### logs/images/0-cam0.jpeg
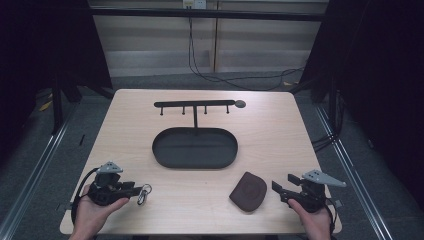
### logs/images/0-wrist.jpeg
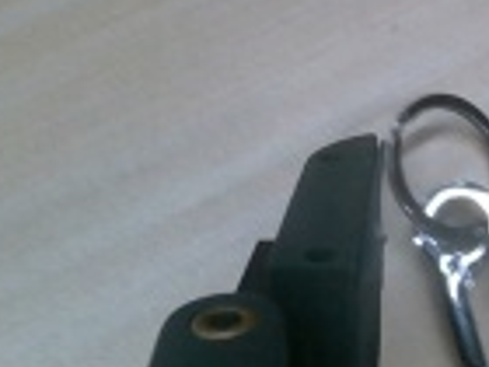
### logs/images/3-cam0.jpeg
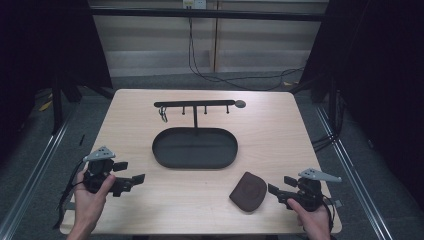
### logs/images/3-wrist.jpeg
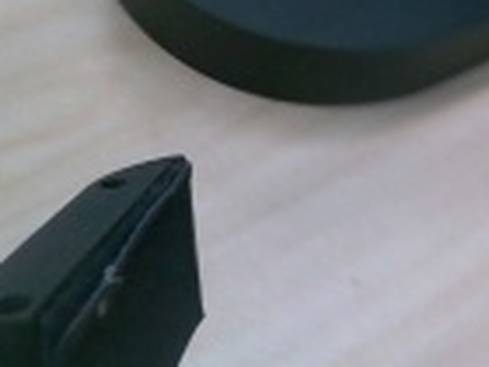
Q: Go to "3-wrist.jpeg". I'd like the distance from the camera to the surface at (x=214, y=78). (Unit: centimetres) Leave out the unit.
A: 23.5
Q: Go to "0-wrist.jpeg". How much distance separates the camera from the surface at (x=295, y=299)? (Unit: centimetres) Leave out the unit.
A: 7.7
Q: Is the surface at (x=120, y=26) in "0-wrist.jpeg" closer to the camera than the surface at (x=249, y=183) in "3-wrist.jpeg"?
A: Yes
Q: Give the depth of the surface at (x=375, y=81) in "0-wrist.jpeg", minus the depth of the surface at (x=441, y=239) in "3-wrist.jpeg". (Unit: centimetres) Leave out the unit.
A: -5.2
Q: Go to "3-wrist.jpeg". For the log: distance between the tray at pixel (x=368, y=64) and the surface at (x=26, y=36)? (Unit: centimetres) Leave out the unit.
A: 10.2
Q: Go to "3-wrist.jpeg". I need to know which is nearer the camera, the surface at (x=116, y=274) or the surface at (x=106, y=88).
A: surface at (x=116, y=274)
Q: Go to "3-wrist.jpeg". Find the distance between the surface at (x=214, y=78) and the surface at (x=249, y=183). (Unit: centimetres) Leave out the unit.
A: 3.6
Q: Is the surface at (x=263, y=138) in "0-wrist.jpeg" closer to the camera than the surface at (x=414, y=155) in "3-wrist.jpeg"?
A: Yes
